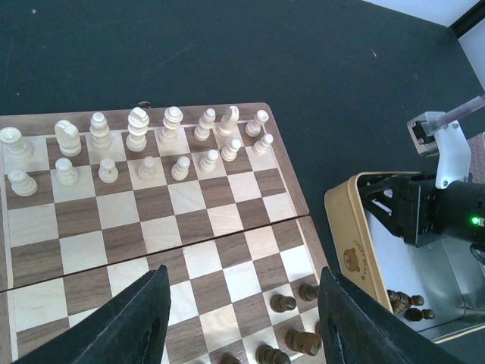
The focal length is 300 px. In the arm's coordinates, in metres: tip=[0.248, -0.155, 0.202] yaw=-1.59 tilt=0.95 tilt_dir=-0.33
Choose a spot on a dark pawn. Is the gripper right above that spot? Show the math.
Dark pawn: at (280, 303)
Going straight down, the gripper lands at: (165, 307)
Error right in the picture ~ 0.095 m
Error up in the picture ~ 0.005 m
Picture right, in the arm's axes = (cos(yaw), sin(yaw)) = (cos(-1.59), sin(-1.59)) = (-0.019, -1.000)
Picture up, in the arm's axes = (-sin(yaw), cos(yaw)) = (1.000, -0.019)
Move = error right * picture right + error up * picture up = 0.095 * (-0.019, -1.000) + 0.005 * (1.000, -0.019) = (0.003, -0.095) m
New position = tip + move = (0.248, -0.155) + (0.003, -0.095) = (0.251, -0.250) m
Length of the move = sqrt(0.003**2 + (-0.095)**2) = 0.095 m
Lined up (within 0.02 m)? 0.095 >= 0.02, so no
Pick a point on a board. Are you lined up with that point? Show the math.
Board: at (79, 221)
Going straight down, the gripper lands at: (165, 307)
Error right in the picture ~ -0.076 m
Error up in the picture ~ 0.063 m
Picture right, in the arm's axes = (cos(yaw), sin(yaw)) = (cos(-1.59), sin(-1.59)) = (-0.019, -1.000)
Picture up, in the arm's axes = (-sin(yaw), cos(yaw)) = (1.000, -0.019)
Move = error right * picture right + error up * picture up = -0.076 * (-0.019, -1.000) + 0.063 * (1.000, -0.019) = (0.064, 0.075) m
New position = tip + move = (0.248, -0.155) + (0.064, 0.075) = (0.312, -0.080) m
Length of the move = sqrt(0.064**2 + 0.075**2) = 0.099 m
Lined up (within 0.02 m)? 0.099 >= 0.02, so no
